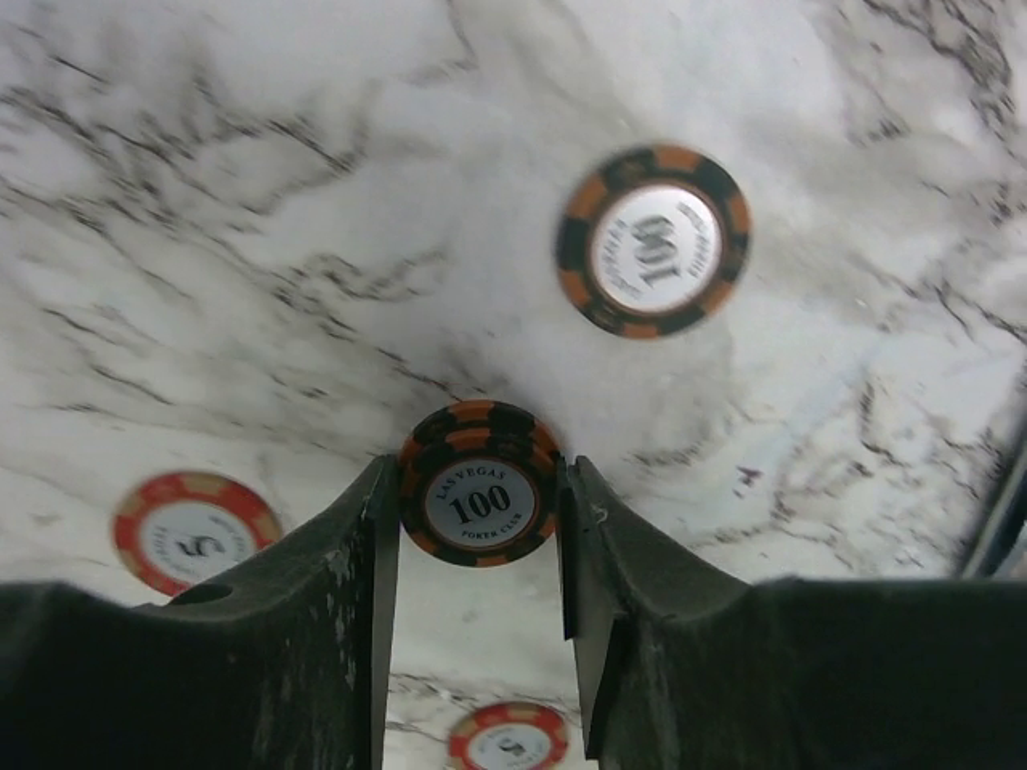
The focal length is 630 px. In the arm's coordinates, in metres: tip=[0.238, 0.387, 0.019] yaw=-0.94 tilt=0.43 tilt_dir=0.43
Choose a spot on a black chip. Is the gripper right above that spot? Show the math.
Black chip: pixel (478, 506)
Going straight down, the gripper lands at: (493, 471)
Gap right in the image ≈ -0.004 m
Gap up in the image ≈ -0.005 m
Image right, in the arm's axes = (cos(yaw), sin(yaw)) = (cos(-0.94), sin(-0.94)) = (0.590, -0.808)
Image up, in the arm's axes = (-sin(yaw), cos(yaw)) = (0.808, 0.590)
Move = gap right * image right + gap up * image up = -0.004 * (0.590, -0.808) + (-0.005) * (0.808, 0.590) = (-0.006, 0.000) m
Target = tip + move = (0.238, 0.387) + (-0.006, 0.000) = (0.232, 0.387) m
Distance to move = sqrt((-0.006)^2 + 0.000^2) = 0.006 m
Lined up (within 0.02 m)? 0.006 < 0.02, so yes
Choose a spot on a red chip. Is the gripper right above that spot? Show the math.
Red chip: pixel (194, 531)
Going straight down, the gripper lands at: (493, 471)
Gap right in the image ≈ -0.074 m
Gap up in the image ≈ -0.015 m
Image right, in the arm's axes = (cos(yaw), sin(yaw)) = (cos(-0.94), sin(-0.94)) = (0.590, -0.808)
Image up, in the arm's axes = (-sin(yaw), cos(yaw)) = (0.808, 0.590)
Move = gap right * image right + gap up * image up = -0.074 * (0.590, -0.808) + (-0.015) * (0.808, 0.590) = (-0.056, 0.051) m
Target = tip + move = (0.238, 0.387) + (-0.056, 0.051) = (0.182, 0.438) m
Distance to move = sqrt((-0.056)^2 + 0.051^2) = 0.076 m
Lined up (within 0.02 m)? 0.076 >= 0.02, so no
